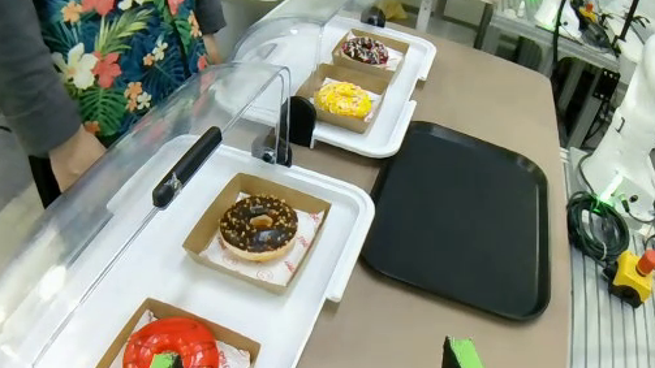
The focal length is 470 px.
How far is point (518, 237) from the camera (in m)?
0.617
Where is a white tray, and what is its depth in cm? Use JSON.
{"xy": [155, 268], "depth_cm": 53.0}
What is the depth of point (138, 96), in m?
0.680
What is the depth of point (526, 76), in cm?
95.9
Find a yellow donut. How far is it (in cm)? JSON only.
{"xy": [337, 98], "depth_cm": 74.3}
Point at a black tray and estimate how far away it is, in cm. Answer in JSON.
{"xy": [460, 228], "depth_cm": 61.9}
